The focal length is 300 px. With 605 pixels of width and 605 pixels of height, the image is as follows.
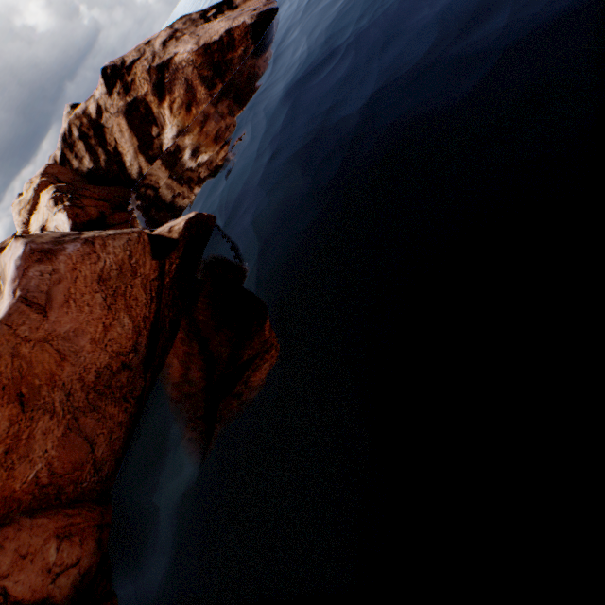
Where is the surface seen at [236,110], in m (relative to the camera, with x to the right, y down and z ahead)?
(-5.99, -17.54, 27.58)

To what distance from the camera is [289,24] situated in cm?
2808

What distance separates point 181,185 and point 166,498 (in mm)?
26454

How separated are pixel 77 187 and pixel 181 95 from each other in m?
17.0

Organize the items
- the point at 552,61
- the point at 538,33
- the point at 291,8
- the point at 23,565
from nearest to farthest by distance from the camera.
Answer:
the point at 552,61, the point at 538,33, the point at 23,565, the point at 291,8

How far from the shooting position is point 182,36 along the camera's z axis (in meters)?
36.2

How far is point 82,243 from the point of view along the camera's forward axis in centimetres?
1290

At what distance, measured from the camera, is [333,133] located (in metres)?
15.3

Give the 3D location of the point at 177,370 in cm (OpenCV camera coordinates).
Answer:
(-650, 351, 1570)

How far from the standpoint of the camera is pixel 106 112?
131 ft

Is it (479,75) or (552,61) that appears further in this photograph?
(479,75)

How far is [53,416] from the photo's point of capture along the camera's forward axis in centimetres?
1302

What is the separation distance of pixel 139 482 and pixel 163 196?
90.8 ft

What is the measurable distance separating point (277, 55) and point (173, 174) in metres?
15.4

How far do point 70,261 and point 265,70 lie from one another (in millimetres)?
24855

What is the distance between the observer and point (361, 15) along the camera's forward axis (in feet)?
61.9

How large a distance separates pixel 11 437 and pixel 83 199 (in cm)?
3320

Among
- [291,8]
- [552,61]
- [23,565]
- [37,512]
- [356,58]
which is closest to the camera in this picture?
[552,61]

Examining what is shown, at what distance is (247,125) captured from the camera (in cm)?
2420

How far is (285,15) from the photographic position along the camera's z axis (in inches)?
1185

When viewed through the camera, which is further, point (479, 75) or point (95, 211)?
point (95, 211)

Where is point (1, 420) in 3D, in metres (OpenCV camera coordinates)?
(-11.64, 4.55, 11.70)

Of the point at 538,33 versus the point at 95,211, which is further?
the point at 95,211
